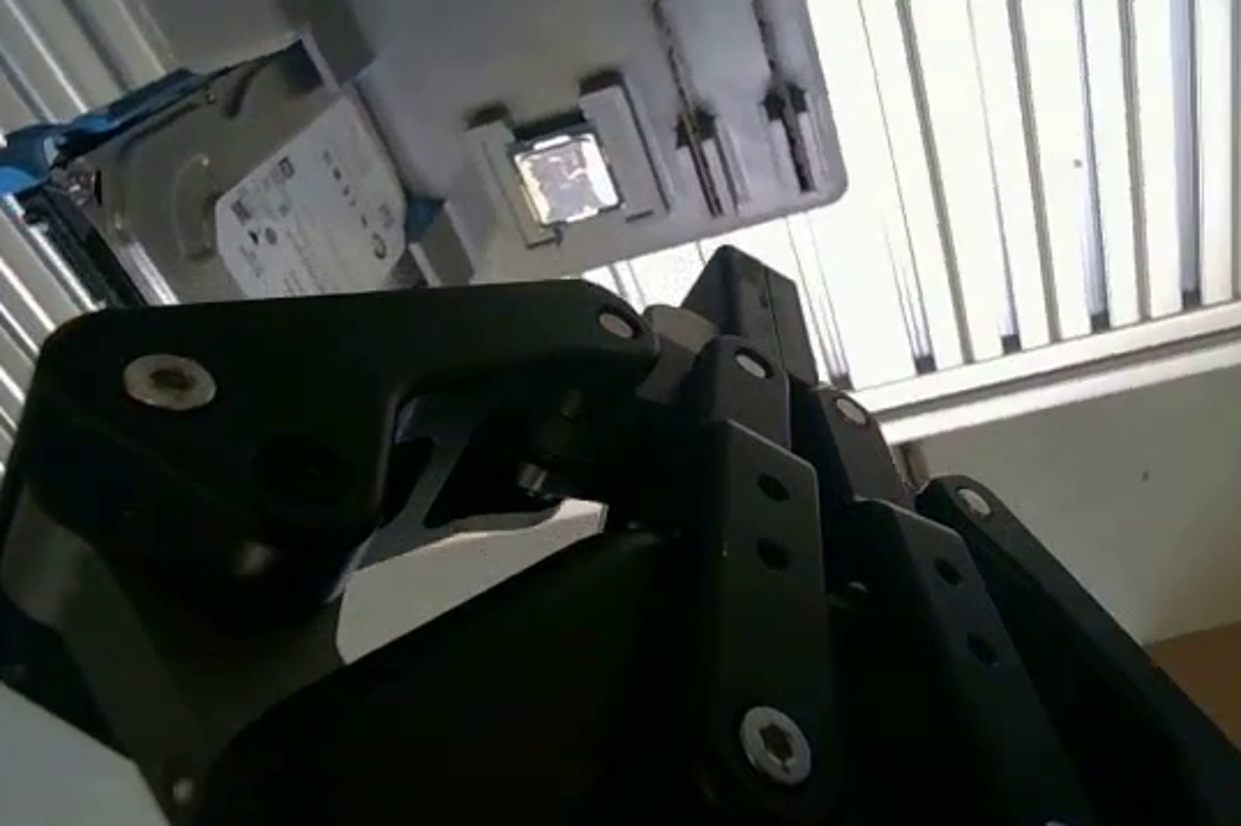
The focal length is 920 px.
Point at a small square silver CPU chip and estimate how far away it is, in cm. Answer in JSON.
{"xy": [566, 178], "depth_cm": 35.1}
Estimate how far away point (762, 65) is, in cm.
33.8
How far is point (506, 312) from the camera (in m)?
0.103
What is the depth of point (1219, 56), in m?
0.343
